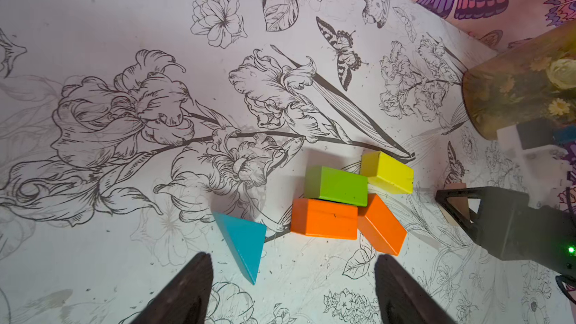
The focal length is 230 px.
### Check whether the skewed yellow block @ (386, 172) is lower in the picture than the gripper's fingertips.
nope

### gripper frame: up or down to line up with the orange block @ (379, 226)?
down

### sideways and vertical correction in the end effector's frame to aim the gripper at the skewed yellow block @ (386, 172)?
105 mm right, then 70 mm down

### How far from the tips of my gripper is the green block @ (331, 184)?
139 mm

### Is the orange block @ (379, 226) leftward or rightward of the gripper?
right

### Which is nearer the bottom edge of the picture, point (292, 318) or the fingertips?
point (292, 318)

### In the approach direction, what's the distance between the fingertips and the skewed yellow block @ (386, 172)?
160 mm

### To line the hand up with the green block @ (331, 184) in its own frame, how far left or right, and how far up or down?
35 mm right, then 56 mm down

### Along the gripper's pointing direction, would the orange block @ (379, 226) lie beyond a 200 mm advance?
nope

